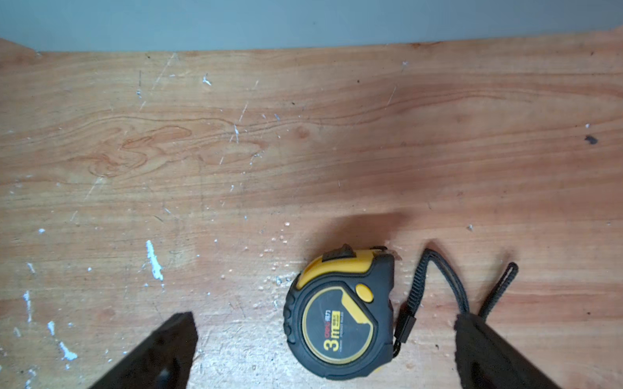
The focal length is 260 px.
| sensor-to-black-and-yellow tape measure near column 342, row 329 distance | 14.7 cm |
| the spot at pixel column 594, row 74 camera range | 15.4 cm |
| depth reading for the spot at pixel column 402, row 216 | 17.4 cm |
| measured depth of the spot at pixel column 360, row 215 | 17.8 cm |
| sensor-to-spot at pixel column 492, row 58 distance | 16.3 cm |
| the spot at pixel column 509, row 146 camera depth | 16.3 cm |
